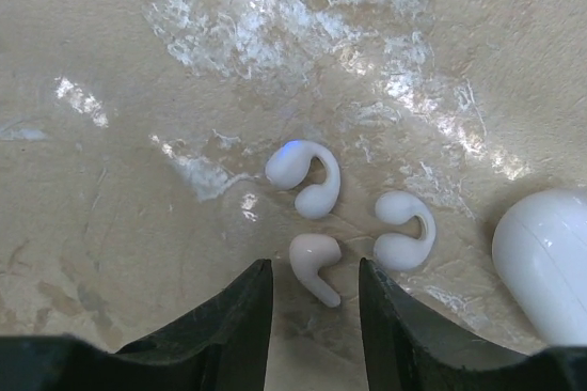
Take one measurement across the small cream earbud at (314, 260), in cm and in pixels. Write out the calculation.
True span ≈ 2.4 cm
Edge pixels: (313, 295), (315, 234)
Apparent span = √((315 - 313)² + (295 - 234)²) = 61 px
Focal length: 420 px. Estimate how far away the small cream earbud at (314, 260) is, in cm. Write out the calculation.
Depth = focal length × true span / apparent span = 420 × 2.4 / 61 = 16.5 cm
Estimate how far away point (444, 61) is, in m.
0.142
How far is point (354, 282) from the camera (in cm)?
16.1
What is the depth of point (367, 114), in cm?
14.7
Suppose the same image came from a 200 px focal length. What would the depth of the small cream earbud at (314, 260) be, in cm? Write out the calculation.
Depth = focal length × true span / apparent span = 200 × 2.4 / 61 = 7.9 cm
